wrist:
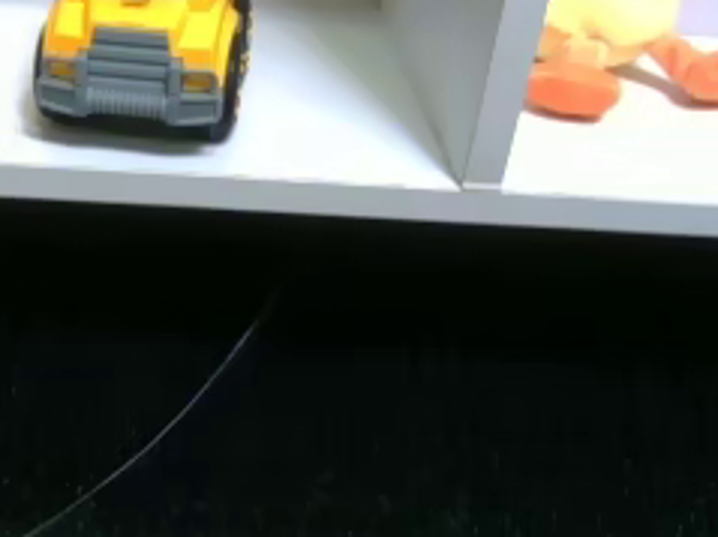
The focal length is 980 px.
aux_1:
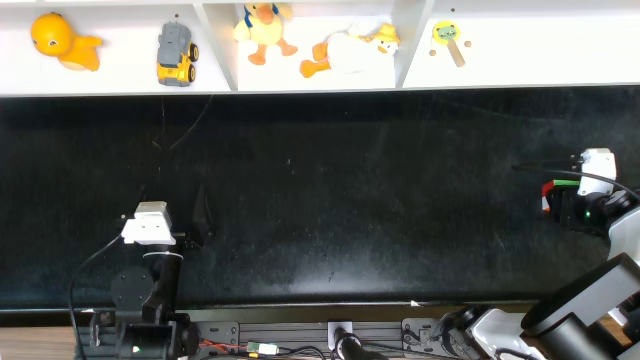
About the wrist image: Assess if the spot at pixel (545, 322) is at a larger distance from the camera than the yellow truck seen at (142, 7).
yep
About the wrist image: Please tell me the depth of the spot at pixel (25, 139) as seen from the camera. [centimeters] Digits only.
29.6
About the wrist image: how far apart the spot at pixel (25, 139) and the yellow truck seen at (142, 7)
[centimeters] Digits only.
5.7
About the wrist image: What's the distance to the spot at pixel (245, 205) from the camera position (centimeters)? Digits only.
30.3
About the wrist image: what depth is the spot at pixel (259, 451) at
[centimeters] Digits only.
32.4
